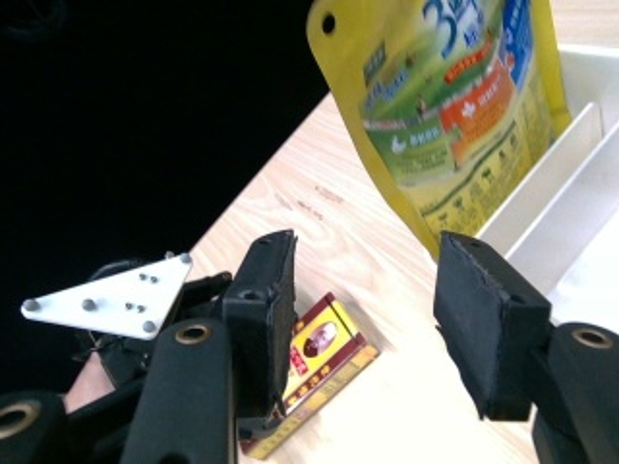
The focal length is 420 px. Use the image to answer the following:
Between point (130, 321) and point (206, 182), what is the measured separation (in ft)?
2.943

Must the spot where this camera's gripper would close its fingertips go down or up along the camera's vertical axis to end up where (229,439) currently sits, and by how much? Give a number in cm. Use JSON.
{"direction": "down", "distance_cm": 1.8}

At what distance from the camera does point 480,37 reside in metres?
0.188

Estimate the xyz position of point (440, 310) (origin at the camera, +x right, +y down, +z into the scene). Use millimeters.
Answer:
(31, 18, 98)

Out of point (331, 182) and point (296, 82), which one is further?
point (296, 82)

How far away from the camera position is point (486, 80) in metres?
0.198

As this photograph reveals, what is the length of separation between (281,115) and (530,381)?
1.133 m

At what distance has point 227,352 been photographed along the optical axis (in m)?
0.065

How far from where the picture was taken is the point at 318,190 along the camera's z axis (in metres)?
0.455

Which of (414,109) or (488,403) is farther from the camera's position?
(414,109)

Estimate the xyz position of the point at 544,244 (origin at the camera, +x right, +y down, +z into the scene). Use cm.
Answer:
(13.1, 0.7, 22.9)

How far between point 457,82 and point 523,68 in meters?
0.054

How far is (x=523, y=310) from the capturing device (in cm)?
6.8

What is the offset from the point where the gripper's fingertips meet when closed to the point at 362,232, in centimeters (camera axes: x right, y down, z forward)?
(3.6, -0.6, 27.0)

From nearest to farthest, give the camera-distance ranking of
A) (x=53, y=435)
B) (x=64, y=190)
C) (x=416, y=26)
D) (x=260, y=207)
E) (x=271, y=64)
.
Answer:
(x=53, y=435) < (x=416, y=26) < (x=260, y=207) < (x=64, y=190) < (x=271, y=64)

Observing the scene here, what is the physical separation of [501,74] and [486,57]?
18 mm

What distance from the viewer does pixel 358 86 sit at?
16.1 cm

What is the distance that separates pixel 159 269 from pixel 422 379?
0.185 meters

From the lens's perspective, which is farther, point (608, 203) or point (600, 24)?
point (600, 24)

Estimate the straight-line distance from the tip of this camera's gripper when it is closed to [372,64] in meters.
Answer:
0.089

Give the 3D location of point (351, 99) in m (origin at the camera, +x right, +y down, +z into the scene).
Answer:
(0.016, -0.051, 0.161)

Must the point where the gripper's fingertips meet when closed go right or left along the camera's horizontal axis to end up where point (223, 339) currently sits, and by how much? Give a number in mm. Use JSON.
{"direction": "left", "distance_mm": 27}

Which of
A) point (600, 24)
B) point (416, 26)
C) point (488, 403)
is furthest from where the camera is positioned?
point (600, 24)

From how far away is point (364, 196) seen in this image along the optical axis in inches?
16.03

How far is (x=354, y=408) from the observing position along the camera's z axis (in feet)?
0.967

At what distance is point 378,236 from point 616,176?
0.179m

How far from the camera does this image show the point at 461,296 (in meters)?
0.087
